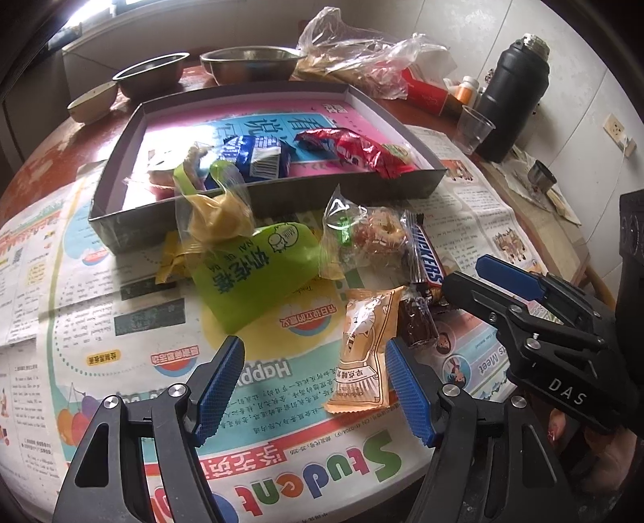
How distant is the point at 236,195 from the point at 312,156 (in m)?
0.121

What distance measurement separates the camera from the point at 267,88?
0.263 m

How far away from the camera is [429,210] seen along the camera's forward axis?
22.2 centimetres

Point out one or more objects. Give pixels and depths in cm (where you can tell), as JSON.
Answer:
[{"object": "green packet", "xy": [258, 274], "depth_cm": 13.9}, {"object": "dark tray", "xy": [266, 197], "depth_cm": 15.7}, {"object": "blue packet", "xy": [258, 157], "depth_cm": 16.2}, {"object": "orange snack packet", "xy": [364, 354], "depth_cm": 12.3}, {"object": "red packet", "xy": [358, 151], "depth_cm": 18.5}, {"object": "clear-wrapped ring cookie", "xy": [374, 237]}]

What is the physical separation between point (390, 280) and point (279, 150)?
0.414ft

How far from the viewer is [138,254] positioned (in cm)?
14.7

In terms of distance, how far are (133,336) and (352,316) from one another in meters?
0.132

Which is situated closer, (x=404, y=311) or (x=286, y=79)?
(x=404, y=311)

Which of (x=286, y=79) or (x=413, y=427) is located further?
(x=286, y=79)

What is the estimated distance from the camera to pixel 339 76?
0.332m

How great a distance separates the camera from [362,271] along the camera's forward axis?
0.560 feet

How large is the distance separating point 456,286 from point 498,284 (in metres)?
0.061

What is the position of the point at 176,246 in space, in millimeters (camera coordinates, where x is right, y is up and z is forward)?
(-91, 19, 143)

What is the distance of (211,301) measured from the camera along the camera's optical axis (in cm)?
13.1

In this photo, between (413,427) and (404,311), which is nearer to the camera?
(413,427)

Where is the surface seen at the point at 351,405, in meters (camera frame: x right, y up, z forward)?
(0.017, -0.066, 0.113)

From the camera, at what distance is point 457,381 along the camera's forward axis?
0.140m

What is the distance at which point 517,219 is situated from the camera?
0.880 feet
